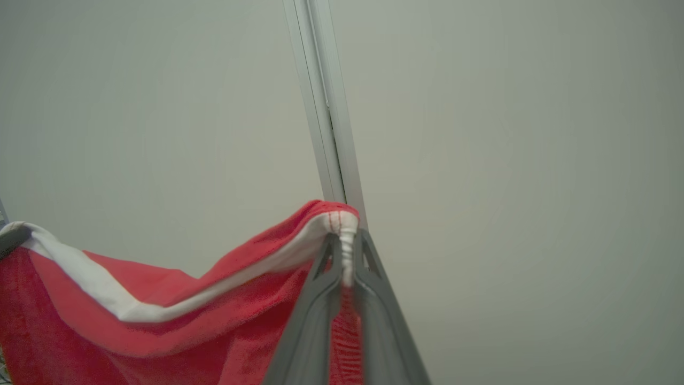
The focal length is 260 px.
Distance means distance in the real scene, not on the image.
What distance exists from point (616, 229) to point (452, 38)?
372mm

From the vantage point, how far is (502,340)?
1.472 feet

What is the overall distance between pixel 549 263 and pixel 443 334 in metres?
0.213

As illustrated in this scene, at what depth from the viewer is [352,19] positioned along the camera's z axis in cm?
41.7

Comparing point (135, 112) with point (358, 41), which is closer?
point (358, 41)

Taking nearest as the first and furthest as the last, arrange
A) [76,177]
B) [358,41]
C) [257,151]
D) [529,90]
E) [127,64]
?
1. [529,90]
2. [358,41]
3. [257,151]
4. [127,64]
5. [76,177]

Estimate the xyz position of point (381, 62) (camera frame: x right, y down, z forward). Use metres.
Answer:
(0.064, -0.242, 0.419)

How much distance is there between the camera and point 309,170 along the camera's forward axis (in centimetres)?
49.4

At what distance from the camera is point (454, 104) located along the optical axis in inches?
15.81

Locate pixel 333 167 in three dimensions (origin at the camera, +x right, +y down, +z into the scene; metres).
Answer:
(-0.015, -0.085, 0.482)

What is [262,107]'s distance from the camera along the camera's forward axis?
497 millimetres

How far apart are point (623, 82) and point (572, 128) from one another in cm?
8.2

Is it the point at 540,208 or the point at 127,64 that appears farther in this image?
the point at 127,64

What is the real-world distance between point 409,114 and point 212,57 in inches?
15.67

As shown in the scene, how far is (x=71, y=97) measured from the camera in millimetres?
630

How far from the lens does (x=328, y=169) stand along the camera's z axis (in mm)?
485

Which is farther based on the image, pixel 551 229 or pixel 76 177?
pixel 76 177

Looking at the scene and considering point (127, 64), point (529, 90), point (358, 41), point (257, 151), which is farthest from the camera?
point (127, 64)

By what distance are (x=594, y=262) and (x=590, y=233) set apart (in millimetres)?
47

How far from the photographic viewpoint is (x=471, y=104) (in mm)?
395

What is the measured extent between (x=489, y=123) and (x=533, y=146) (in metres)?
0.071

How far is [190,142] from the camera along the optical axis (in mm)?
557

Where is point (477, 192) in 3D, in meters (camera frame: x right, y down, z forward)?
(0.217, -0.033, 0.417)
